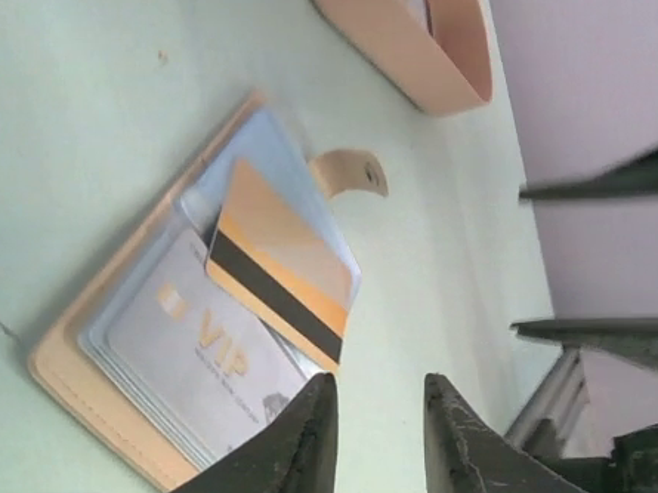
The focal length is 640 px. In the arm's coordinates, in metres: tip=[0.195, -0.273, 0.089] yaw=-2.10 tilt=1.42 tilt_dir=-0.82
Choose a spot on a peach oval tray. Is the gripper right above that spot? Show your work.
Peach oval tray: pixel (436, 62)
Spot straight below the gripper: (128, 423)
Offset right in the picture ≈ 0.146 m
Offset up in the picture ≈ 0.232 m
Picture right, in the arm's axes = (cos(yaw), sin(yaw)) = (cos(-2.10), sin(-2.10)) = (-0.505, -0.863)
Picture up, in the arm's axes = (-sin(yaw), cos(yaw)) = (0.863, -0.505)
Move = offset right × picture right + offset up × picture up = 0.146 × (-0.505, -0.863) + 0.232 × (0.863, -0.505) = (0.126, -0.243) m
New position = tip + move = (0.195, -0.273) + (0.126, -0.243) = (0.321, -0.516) m
Length of the move = √(0.126² + (-0.243)²) = 0.274 m
Lined up (within 0.02 m)? 0.274 ≥ 0.02, so no
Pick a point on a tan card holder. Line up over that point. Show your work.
Tan card holder: pixel (67, 373)
Spot straight below the gripper: (128, 423)
Offset right in the picture ≈ -0.022 m
Offset up in the picture ≈ 0.009 m
Picture right, in the arm's axes = (cos(yaw), sin(yaw)) = (cos(-2.10), sin(-2.10)) = (-0.505, -0.863)
Picture up, in the arm's axes = (-sin(yaw), cos(yaw)) = (0.863, -0.505)
Move = offset right × picture right + offset up × picture up = -0.022 × (-0.505, -0.863) + 0.009 × (0.863, -0.505) = (0.019, 0.014) m
New position = tip + move = (0.195, -0.273) + (0.019, 0.014) = (0.214, -0.259) m
Length of the move = √(0.019² + 0.014²) = 0.024 m
Lined up before moving (within 0.02 m)? 0.024 ≥ 0.02, so no
